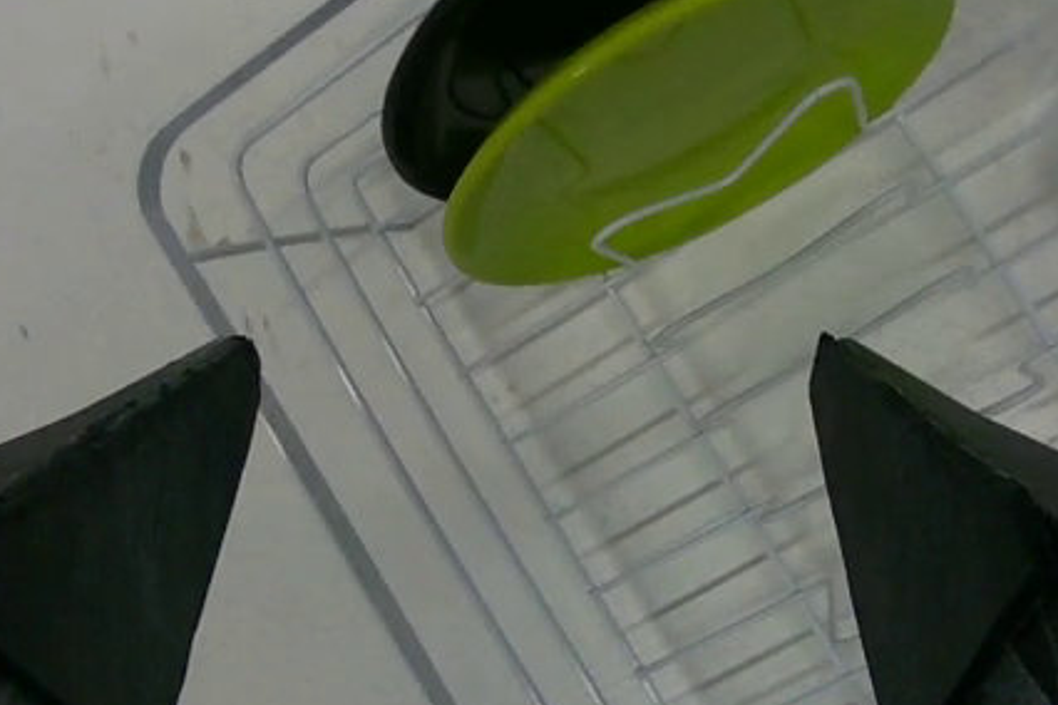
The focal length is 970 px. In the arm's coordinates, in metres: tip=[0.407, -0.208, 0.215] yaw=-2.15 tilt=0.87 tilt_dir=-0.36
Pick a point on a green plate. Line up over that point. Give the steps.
Green plate: at (704, 103)
Spot straight below the gripper: (685, 306)
Gap right in the picture: about 0.017 m
Gap up in the picture: about 0.056 m
Picture right, in the arm's axes = (cos(yaw), sin(yaw)) = (cos(-2.15), sin(-2.15)) = (-0.547, -0.837)
Picture up, in the arm's axes = (-sin(yaw), cos(yaw)) = (0.837, -0.547)
Move = gap right * picture right + gap up * picture up = 0.017 * (-0.547, -0.837) + 0.056 * (0.837, -0.547) = (0.038, -0.045) m
Target = tip + move = (0.407, -0.208) + (0.038, -0.045) = (0.445, -0.253) m
Length of the move = sqrt(0.038^2 + (-0.045)^2) = 0.059 m
Lined up to begin with (within 0.02 m)? 0.059 >= 0.02, so no
